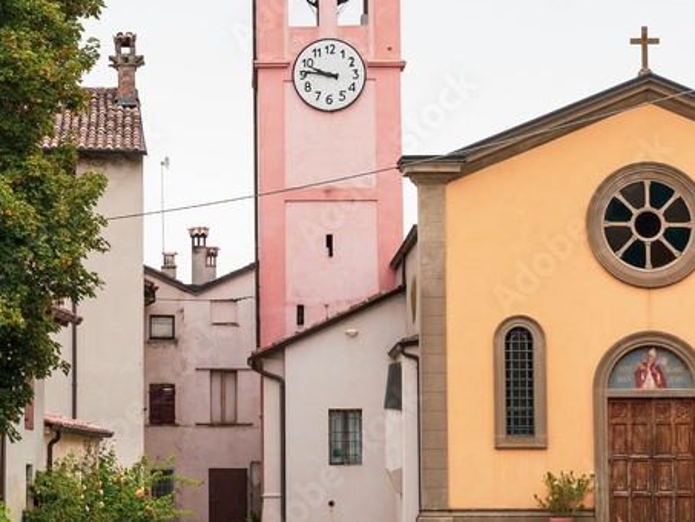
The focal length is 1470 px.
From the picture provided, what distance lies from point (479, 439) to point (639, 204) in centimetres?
502

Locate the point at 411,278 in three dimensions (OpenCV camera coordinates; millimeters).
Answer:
(1220, 333, 28491)

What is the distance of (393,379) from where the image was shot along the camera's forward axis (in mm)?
27804

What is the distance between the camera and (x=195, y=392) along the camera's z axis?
1545 inches

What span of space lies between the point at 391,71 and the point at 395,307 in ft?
23.7

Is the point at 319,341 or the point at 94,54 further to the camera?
the point at 319,341

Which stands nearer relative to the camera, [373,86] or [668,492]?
[668,492]

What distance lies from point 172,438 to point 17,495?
20.0 metres

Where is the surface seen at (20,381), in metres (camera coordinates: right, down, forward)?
(-3.43, 1.27, 15.31)

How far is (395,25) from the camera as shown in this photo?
34528 millimetres

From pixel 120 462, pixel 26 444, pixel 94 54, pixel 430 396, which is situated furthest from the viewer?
pixel 120 462

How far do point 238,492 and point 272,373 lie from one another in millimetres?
9469

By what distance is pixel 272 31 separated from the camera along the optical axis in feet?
112

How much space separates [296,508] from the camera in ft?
96.6

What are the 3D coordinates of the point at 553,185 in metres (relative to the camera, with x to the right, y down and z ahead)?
(3.62, -1.35, 26.49)

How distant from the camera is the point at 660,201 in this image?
26.6 meters

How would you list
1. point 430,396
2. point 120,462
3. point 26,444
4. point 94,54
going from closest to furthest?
point 94,54 < point 26,444 < point 430,396 < point 120,462

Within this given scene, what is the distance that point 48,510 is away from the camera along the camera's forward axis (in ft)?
63.2

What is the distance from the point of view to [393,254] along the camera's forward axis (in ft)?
112

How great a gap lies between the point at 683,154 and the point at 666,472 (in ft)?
18.2

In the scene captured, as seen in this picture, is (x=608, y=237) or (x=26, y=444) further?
(x=608, y=237)

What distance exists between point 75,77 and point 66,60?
0.68 feet

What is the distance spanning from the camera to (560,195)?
26.5 meters
